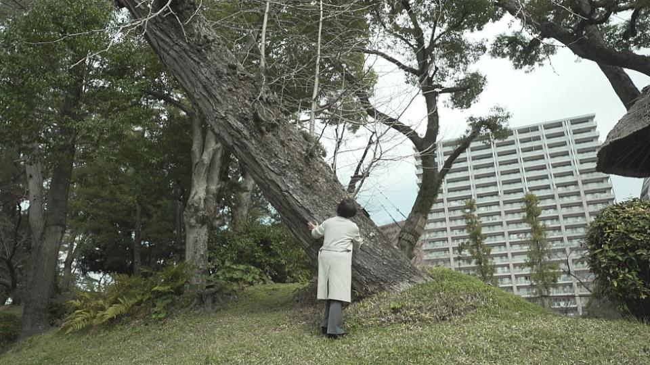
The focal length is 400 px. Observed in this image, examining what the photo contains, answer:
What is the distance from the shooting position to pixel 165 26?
525cm

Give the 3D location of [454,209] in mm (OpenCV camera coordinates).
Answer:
(13576, 2800, 42344)

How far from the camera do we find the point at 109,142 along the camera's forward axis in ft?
29.9

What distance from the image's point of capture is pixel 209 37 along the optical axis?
5355mm

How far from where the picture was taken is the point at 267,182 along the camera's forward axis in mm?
5176

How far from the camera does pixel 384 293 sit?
198 inches

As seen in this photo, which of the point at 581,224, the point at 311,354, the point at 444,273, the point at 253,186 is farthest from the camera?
the point at 581,224

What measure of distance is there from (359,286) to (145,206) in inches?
448

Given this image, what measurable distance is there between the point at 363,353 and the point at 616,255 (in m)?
3.02

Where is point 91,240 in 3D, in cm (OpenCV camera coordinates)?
(-926, 233, 1606)

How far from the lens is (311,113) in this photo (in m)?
5.52

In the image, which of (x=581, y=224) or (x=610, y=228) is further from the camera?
(x=581, y=224)

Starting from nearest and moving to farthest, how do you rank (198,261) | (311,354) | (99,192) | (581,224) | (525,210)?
1. (311,354)
2. (198,261)
3. (99,192)
4. (525,210)
5. (581,224)

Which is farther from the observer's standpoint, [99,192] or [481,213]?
[481,213]

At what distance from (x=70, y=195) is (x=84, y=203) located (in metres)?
2.52

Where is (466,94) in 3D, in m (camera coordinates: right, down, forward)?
(3.85, -2.38, 10.98)

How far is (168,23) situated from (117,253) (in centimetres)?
1242

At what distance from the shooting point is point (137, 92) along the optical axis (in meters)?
8.46

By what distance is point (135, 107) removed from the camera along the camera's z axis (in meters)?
8.47

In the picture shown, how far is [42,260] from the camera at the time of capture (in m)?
8.84

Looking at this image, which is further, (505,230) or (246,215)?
(505,230)

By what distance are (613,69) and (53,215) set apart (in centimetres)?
1439

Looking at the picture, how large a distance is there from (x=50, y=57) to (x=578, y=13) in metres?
12.3
